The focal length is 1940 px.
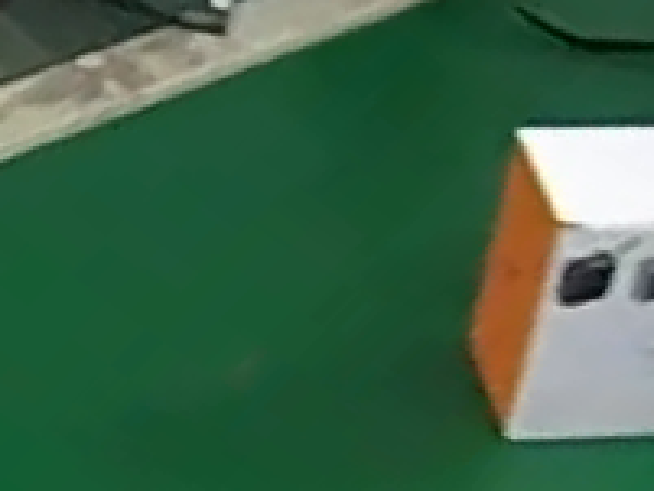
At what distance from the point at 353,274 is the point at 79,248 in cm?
14.2

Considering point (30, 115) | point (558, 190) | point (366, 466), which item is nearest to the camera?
point (558, 190)

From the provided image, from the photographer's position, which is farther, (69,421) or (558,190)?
(69,421)

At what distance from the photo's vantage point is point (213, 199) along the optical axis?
37.43 inches

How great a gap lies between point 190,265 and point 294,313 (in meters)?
0.059

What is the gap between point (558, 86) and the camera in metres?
1.008

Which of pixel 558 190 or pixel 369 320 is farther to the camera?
pixel 369 320

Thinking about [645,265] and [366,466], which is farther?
[366,466]

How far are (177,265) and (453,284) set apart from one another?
0.469 feet

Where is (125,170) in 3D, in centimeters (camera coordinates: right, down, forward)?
(-9.6, -3.6, 92.5)

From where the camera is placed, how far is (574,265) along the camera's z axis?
0.729m

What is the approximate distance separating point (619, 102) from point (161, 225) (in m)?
0.252

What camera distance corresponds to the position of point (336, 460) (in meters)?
0.987

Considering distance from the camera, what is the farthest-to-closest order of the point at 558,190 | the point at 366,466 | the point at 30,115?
the point at 366,466 → the point at 30,115 → the point at 558,190

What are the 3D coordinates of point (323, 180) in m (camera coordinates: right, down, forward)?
(-0.002, -0.032, 0.971)

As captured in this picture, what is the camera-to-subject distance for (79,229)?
923mm

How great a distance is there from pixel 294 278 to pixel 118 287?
0.090m

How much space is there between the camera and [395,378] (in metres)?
0.980

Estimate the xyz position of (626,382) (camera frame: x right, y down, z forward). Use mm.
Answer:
(119, 54, 774)

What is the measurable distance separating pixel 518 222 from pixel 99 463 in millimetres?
297

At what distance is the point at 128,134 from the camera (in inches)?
36.35

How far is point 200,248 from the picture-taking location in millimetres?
950

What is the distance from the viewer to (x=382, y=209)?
38.25 inches
